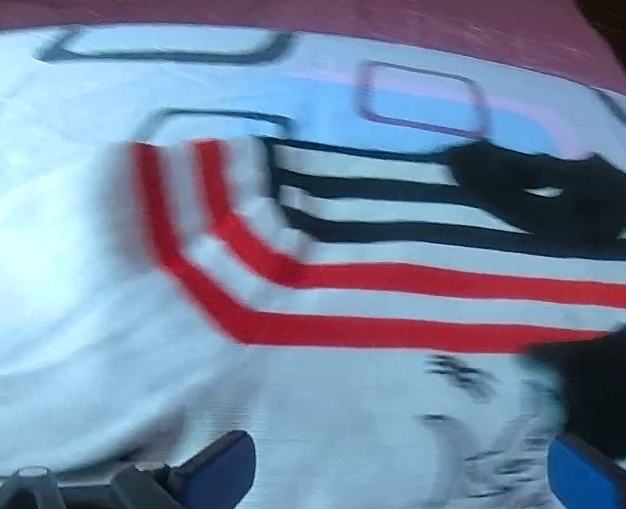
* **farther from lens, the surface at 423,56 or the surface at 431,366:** The surface at 423,56.
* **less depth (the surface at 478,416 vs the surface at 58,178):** The surface at 478,416.
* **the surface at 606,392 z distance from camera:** 22.4 cm.
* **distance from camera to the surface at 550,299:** 26.7 cm.
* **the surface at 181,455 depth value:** 18.7 cm.
